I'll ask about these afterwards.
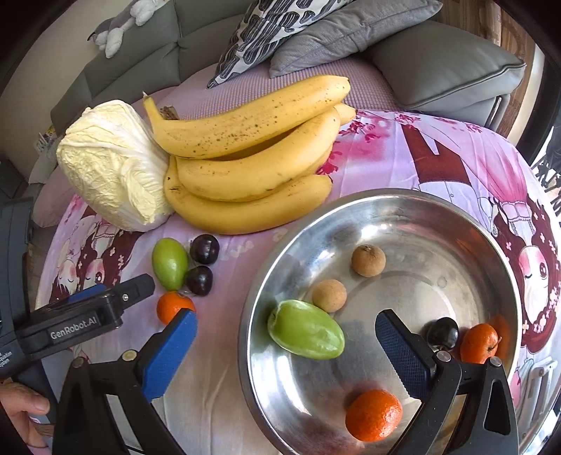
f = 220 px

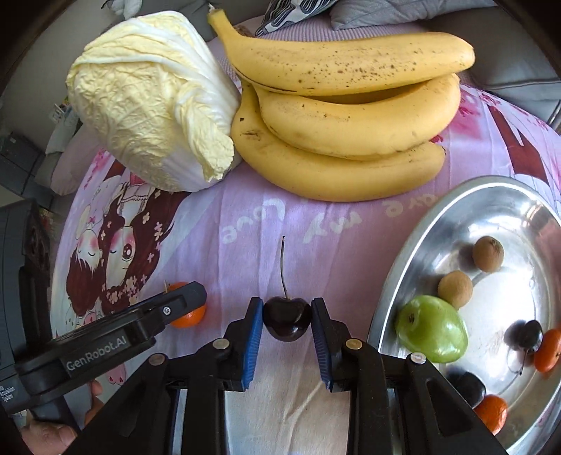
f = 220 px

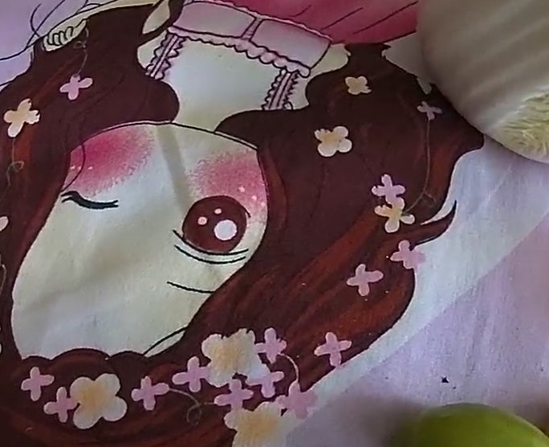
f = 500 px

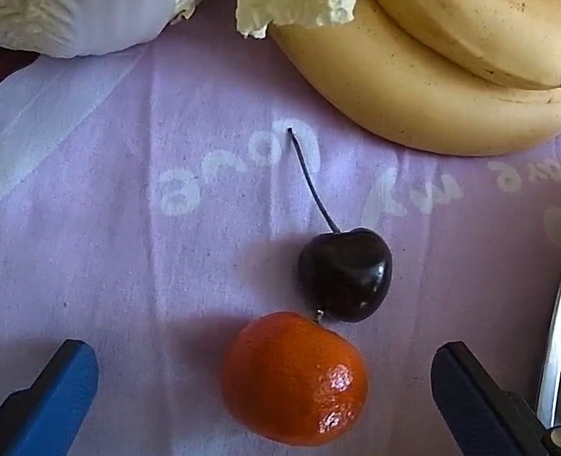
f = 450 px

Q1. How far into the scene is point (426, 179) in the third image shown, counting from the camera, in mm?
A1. 171

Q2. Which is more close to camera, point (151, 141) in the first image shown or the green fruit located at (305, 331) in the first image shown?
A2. green fruit located at (305, 331) in the first image shown

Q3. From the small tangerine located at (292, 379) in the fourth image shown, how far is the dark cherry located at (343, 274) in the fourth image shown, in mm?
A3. 37

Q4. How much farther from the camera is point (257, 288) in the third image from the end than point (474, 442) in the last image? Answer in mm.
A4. 71

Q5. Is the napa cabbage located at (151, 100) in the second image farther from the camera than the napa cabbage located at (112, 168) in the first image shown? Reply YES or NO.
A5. NO

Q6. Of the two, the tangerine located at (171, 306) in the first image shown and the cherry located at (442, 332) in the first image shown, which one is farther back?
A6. tangerine

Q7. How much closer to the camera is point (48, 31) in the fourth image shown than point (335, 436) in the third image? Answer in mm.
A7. 30

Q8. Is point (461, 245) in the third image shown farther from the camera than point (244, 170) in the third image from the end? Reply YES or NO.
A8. NO

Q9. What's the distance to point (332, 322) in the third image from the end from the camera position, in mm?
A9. 100

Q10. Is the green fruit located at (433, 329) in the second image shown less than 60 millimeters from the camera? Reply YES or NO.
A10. NO

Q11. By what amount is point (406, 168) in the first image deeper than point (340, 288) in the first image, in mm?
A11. 55

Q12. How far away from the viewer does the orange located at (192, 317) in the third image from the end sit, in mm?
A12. 142

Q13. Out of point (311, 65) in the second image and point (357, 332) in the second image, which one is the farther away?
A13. point (357, 332) in the second image

